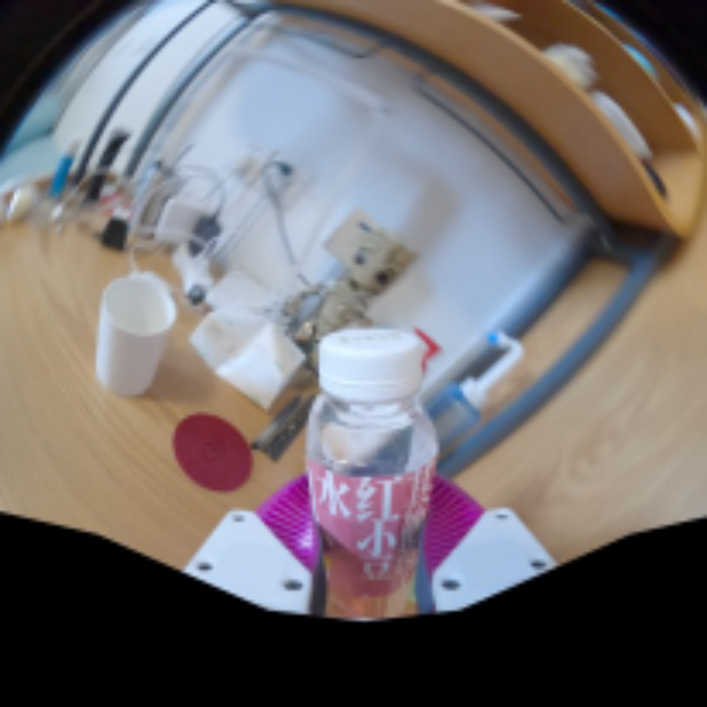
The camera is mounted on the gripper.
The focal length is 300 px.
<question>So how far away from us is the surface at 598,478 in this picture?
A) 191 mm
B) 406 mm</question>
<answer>A</answer>
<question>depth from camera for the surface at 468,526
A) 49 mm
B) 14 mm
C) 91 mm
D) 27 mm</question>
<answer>C</answer>
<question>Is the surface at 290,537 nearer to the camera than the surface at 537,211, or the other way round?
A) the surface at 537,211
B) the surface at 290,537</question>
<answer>B</answer>
